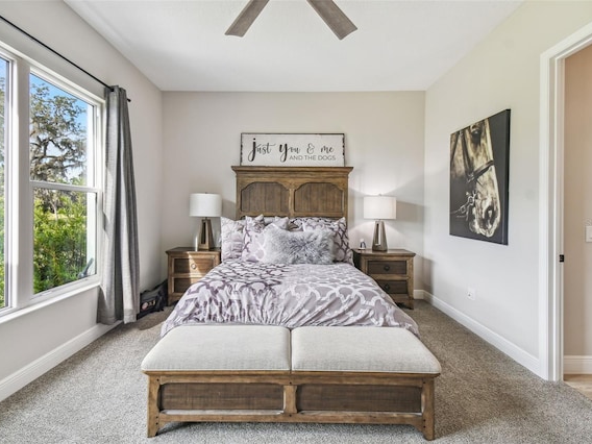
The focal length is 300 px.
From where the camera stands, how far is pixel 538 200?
2.25 metres

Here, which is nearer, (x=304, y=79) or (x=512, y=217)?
(x=512, y=217)

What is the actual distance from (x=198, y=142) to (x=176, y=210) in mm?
966

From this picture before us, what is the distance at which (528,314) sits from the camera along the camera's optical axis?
92.5 inches

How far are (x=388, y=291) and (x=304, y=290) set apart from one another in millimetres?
1834

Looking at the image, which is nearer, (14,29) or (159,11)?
(14,29)

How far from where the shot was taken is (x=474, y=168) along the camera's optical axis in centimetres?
296

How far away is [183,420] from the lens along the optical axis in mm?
1564

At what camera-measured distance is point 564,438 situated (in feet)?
5.29

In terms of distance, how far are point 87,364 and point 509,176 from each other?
12.0 feet

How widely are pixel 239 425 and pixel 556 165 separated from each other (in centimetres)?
263

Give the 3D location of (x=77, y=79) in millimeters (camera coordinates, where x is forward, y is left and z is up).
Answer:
(2474, 1813, 1179)

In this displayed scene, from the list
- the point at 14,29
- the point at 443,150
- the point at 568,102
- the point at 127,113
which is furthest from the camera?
the point at 443,150

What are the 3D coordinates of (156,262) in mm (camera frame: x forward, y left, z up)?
(3939, 1829, -527)

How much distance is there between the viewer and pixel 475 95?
9.83 feet

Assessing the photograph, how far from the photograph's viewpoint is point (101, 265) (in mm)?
2817

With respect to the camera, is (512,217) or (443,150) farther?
(443,150)

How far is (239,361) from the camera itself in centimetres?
156

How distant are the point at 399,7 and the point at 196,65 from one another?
2119 millimetres

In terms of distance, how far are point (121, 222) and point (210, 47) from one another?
190 centimetres

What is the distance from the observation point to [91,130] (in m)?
2.83

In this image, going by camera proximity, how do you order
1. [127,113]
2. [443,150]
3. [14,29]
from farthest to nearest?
[443,150], [127,113], [14,29]

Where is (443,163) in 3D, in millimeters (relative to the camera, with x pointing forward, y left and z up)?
(3626, -1731, 693)
